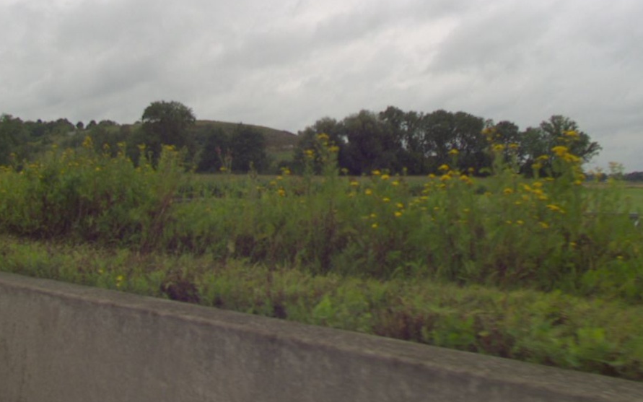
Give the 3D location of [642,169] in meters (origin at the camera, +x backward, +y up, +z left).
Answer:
(-3.95, 0.17, -1.66)

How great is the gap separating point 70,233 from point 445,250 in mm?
3389

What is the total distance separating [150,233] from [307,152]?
6.04ft

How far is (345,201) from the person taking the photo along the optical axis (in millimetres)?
4588

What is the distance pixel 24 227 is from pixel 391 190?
3.74 meters

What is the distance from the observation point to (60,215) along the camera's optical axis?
6402 millimetres

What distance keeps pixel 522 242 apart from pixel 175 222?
9.23 ft

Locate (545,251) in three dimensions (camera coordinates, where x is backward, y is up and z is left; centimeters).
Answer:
(-376, -24, -110)

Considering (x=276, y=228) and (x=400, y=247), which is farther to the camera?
(x=276, y=228)

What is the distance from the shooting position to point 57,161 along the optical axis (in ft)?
24.1

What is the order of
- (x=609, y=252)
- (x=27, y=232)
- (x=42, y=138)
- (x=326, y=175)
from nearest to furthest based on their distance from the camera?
1. (x=609, y=252)
2. (x=326, y=175)
3. (x=27, y=232)
4. (x=42, y=138)

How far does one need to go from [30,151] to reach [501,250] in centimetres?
485

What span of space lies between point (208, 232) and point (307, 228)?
93 centimetres

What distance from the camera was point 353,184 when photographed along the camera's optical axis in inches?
196

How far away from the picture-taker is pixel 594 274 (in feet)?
12.0

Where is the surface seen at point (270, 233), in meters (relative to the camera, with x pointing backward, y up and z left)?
(-4.88, -0.21, 0.36)

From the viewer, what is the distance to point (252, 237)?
5.29 metres

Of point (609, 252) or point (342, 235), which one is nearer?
point (609, 252)

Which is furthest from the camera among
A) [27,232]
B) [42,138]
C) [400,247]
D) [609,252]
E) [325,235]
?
[42,138]

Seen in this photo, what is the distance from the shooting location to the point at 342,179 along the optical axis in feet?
17.8

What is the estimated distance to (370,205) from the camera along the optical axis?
15.3 ft

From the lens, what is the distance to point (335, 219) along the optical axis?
15.7 feet
